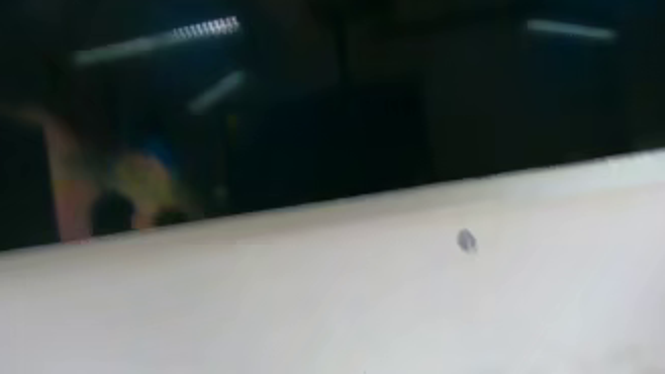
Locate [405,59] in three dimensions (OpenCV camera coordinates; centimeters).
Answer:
(7.6, -13.0, 67.8)

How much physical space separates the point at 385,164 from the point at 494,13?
18.7cm

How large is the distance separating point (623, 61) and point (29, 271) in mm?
662

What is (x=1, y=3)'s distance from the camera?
796 millimetres

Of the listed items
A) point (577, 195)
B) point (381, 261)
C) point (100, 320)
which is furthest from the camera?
point (100, 320)

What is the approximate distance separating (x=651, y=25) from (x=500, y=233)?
0.249 m

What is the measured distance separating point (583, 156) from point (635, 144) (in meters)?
0.050

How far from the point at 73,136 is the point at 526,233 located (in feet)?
1.677

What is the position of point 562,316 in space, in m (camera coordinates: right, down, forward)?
(0.220, 0.123, 0.610)

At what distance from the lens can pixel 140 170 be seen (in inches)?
29.04

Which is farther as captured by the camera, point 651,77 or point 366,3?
point 366,3

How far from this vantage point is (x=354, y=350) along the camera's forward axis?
2.142 ft

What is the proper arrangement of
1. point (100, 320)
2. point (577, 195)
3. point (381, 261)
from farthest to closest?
1. point (100, 320)
2. point (381, 261)
3. point (577, 195)

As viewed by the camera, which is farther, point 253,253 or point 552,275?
point 253,253

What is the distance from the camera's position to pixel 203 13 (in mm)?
735

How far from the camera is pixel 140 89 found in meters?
0.748

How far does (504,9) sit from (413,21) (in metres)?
0.092

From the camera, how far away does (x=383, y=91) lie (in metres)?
0.681

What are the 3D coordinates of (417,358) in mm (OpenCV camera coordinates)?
(85, 170, 639)

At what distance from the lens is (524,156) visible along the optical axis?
64.1cm

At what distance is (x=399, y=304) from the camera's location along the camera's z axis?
2.123 ft

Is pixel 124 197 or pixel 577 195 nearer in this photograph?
pixel 577 195

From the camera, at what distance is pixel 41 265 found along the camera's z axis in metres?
0.731
